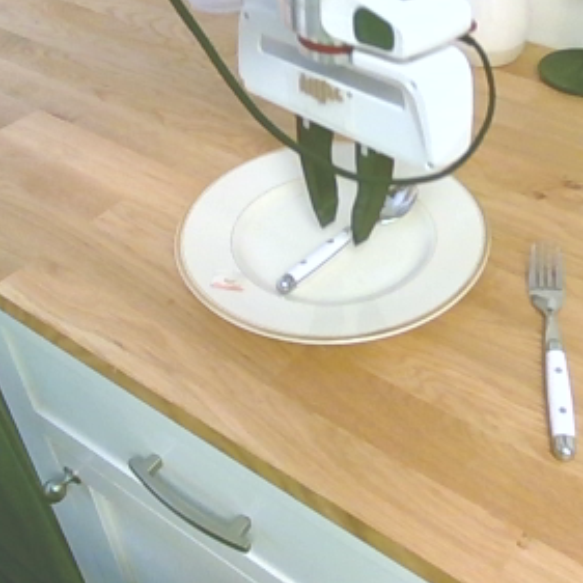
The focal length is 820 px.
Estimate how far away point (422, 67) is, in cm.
49.2
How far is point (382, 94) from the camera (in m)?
0.53
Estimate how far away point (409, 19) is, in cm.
48.3
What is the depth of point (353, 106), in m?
0.55
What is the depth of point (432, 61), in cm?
49.8
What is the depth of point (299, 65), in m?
0.58
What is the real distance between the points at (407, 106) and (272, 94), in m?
0.14
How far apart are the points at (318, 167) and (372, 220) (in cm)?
5.8
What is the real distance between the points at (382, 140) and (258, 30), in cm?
13.1
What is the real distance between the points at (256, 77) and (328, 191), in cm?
10.2
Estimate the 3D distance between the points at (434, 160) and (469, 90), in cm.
5.0
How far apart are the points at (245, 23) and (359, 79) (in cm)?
11.4
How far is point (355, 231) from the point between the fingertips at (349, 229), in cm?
2.3
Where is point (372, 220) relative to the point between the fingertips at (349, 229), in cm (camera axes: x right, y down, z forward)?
1.8, -0.7, -2.3
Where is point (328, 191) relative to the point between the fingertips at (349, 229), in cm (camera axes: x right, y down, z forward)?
-1.6, -2.9, -1.5
